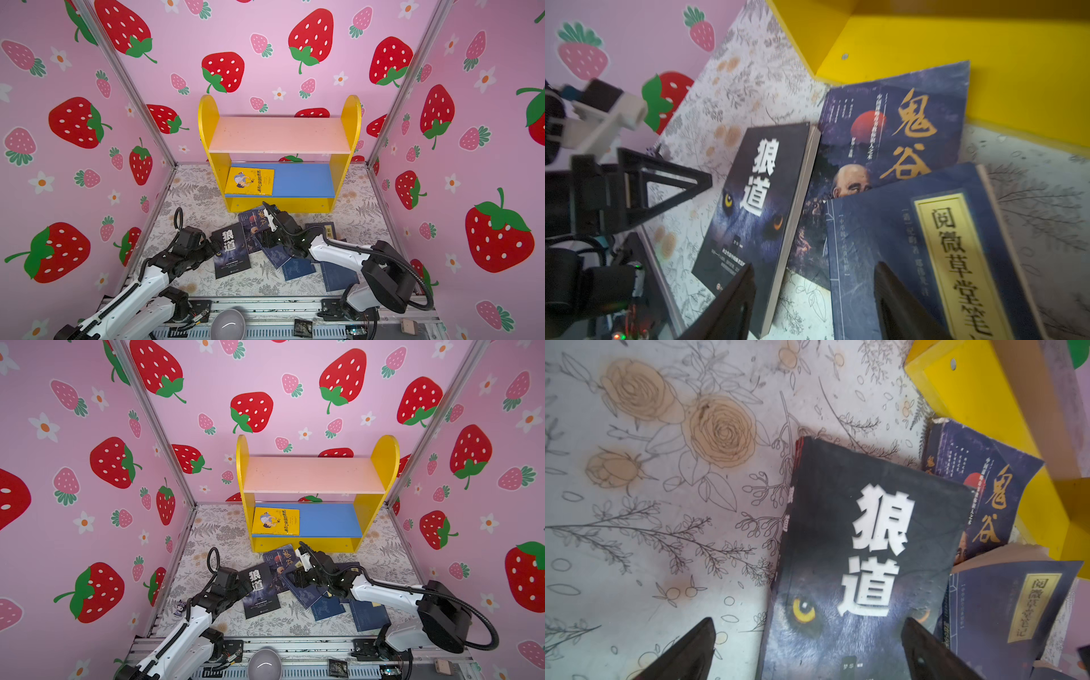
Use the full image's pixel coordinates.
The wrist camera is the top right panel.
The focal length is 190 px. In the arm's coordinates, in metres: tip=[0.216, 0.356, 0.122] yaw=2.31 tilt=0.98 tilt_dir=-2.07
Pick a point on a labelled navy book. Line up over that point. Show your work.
Labelled navy book: at (913, 250)
Where the gripper would land: (854, 268)
Gap right in the picture ~ 0.048 m
Gap up in the picture ~ 0.011 m
Picture right, in the arm's axes = (cos(yaw), sin(yaw)) = (cos(2.31), sin(2.31)) = (-0.674, 0.739)
Picture up, in the arm's axes = (-sin(yaw), cos(yaw)) = (-0.739, -0.674)
Move = gap right * picture right + gap up * picture up = 0.048 * (-0.674, 0.739) + 0.011 * (-0.739, -0.674) = (-0.040, 0.028) m
Target = tip + move = (0.216, 0.356) + (-0.040, 0.028) = (0.176, 0.384) m
Length of the move = sqrt((-0.040)**2 + 0.028**2) = 0.049 m
Lined up already (within 0.02 m)? 0.049 >= 0.02, so no
